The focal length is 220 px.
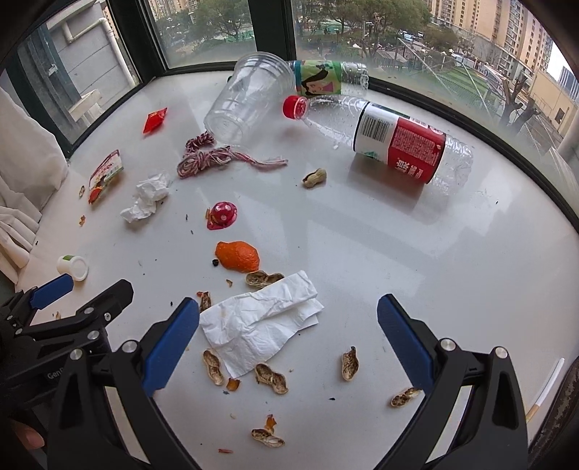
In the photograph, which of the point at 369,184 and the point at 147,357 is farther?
the point at 369,184

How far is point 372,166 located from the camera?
227 millimetres

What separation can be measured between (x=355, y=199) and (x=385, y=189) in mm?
38

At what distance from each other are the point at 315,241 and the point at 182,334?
135 mm

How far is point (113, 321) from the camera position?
0.568ft

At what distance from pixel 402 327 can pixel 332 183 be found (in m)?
0.169

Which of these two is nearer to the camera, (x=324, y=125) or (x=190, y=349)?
(x=190, y=349)

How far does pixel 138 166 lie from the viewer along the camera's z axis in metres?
0.277

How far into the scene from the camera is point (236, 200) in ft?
0.730

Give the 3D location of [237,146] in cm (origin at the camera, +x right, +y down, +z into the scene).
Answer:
(-6.3, -11.8, 26.0)

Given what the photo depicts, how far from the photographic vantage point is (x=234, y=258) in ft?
0.615

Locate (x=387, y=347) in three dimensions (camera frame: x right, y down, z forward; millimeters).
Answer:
(80, 86, 147)

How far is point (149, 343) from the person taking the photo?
68 mm

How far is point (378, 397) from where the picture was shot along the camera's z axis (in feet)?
0.425

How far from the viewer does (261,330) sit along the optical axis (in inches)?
6.32

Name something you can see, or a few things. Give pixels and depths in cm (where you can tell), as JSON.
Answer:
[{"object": "cigarette", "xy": [546, 390]}, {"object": "red dotted wrapper", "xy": [222, 214], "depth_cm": 20.5}, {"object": "green-label bottle", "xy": [325, 81], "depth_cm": 25.7}, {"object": "flat white tissue", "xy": [261, 321], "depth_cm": 16.4}, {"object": "orange peel", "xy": [237, 256], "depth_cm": 18.7}, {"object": "clear cup", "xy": [250, 97]}]

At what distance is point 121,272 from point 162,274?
6.5cm

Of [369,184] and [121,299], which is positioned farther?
[369,184]
